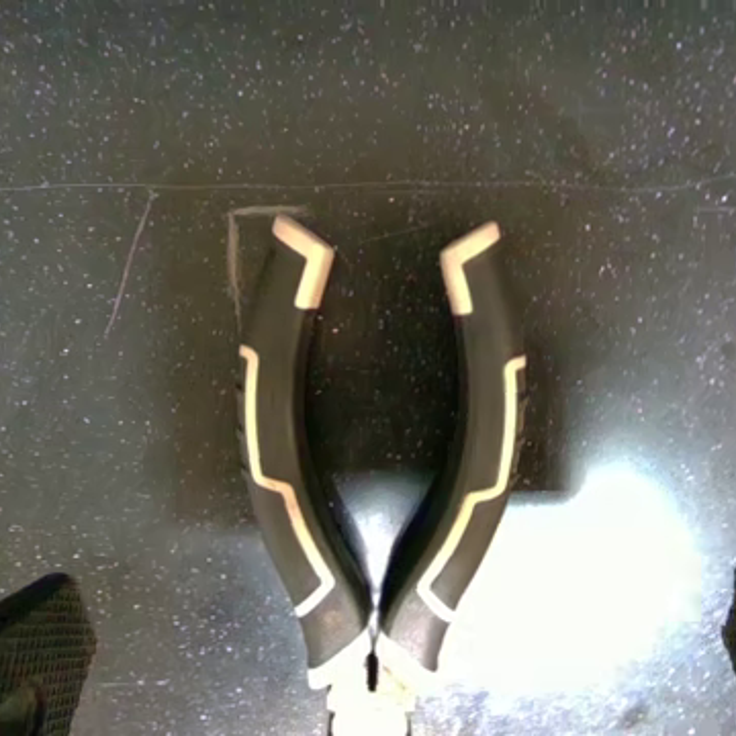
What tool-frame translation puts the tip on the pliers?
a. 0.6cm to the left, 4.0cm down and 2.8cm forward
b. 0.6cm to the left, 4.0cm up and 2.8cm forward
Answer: a
